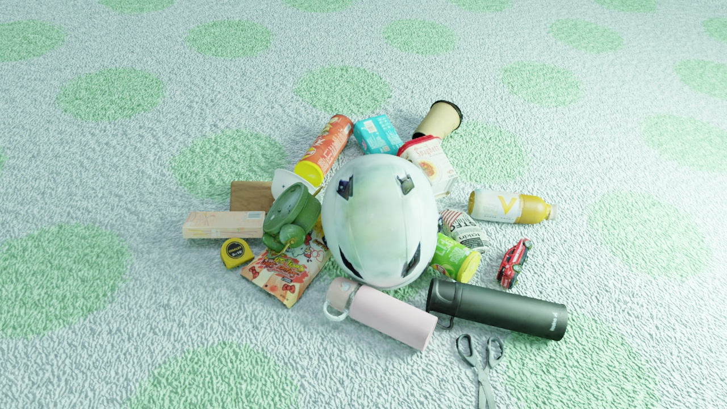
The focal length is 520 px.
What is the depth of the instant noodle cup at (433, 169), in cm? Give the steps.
Edge pixels: (405, 142), (450, 192)
True size across the view ≈ 15.3 cm
Apparent size = √((450 − 405)² + (192 − 142)²) = 67 px
Distance = focal length × true size / apparent size = 520 × 15.3 / 67 = 118.7 cm
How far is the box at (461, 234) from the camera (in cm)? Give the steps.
Edge pixels: (440, 213), (489, 244)
True size across the view ≈ 12.2 cm
Apparent size = √((489 − 440)² + (244 − 213)²) = 58 px
Distance = focal length × true size / apparent size = 520 × 12.2 / 58 = 109.4 cm
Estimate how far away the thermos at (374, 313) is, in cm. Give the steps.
Edge pixels: (325, 295), (433, 331)
True size across the view ≈ 20.2 cm
Apparent size = √((433 − 325)² + (331 − 295)²) = 114 px
Distance = focal length × true size / apparent size = 520 × 20.2 / 114 = 92.1 cm
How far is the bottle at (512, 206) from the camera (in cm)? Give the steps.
Edge pixels: (468, 202), (556, 213)
True size across the view ≈ 19.5 cm
Apparent size = √((556 − 468)² + (213 − 202)²) = 89 px
Distance = focal length × true size / apparent size = 520 × 19.5 / 89 = 113.9 cm
